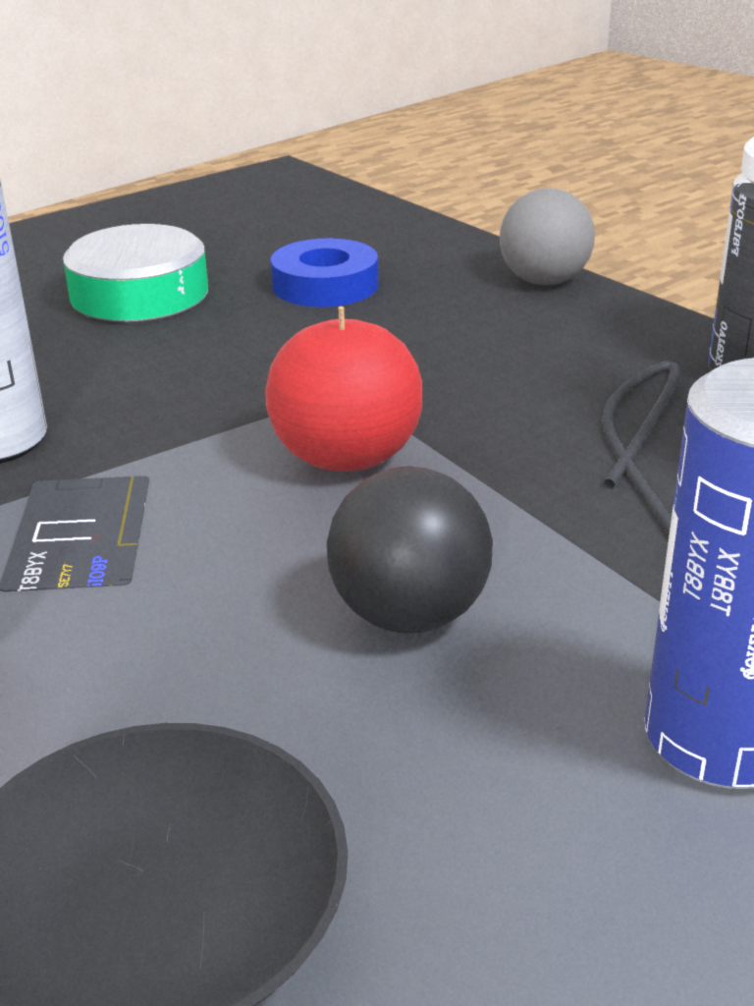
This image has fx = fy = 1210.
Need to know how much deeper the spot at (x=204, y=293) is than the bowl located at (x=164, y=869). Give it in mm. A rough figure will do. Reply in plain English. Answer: Roughly 378 mm.
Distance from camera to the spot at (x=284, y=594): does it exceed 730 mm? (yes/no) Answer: no
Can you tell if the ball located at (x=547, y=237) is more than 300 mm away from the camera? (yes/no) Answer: yes
